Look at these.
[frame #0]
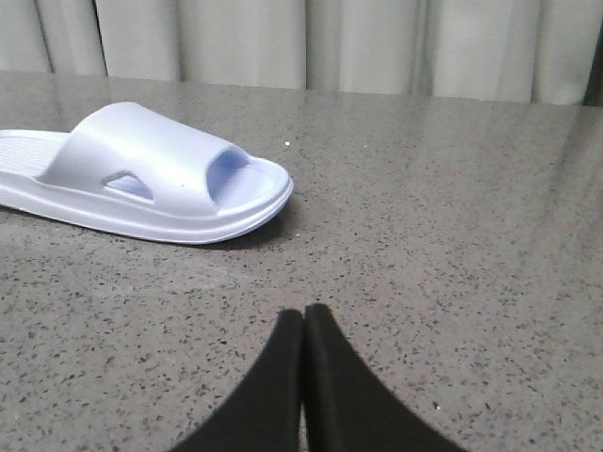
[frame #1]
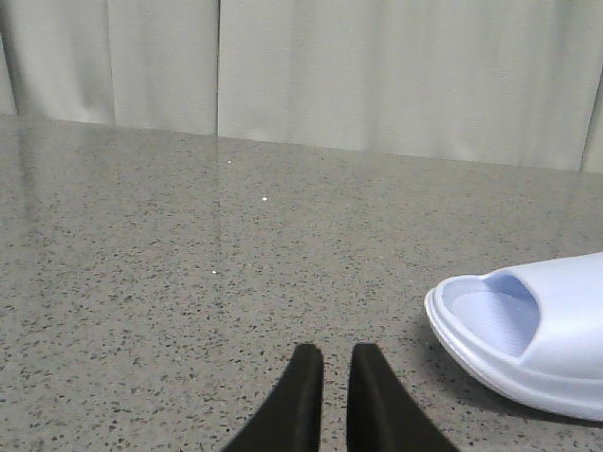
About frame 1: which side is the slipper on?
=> right
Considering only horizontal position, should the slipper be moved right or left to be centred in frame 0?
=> right
